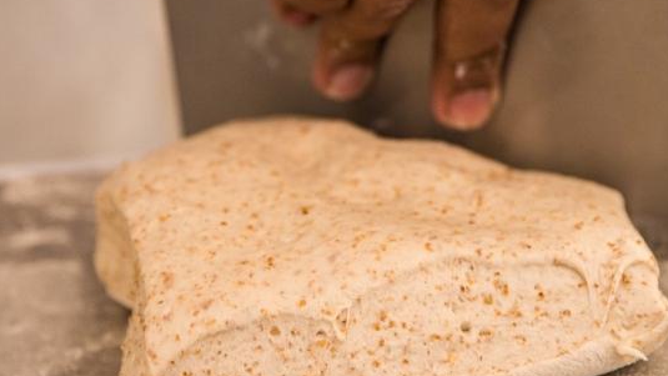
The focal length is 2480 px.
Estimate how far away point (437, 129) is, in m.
0.763
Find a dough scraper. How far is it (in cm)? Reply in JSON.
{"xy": [552, 51], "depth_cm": 72.9}
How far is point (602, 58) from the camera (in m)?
0.722
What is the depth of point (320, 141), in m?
0.753
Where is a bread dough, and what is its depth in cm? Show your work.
Position in the image: (355, 281)
Endpoints: (105, 286), (657, 277)
Apparent size = sqrt((657 - 105)**2 + (286 - 277)**2) = 552 px
Real size ~ 15.1 cm
Distance = focal length * real size / apparent size = 2480 * 15.1 / 552 = 67.8 cm
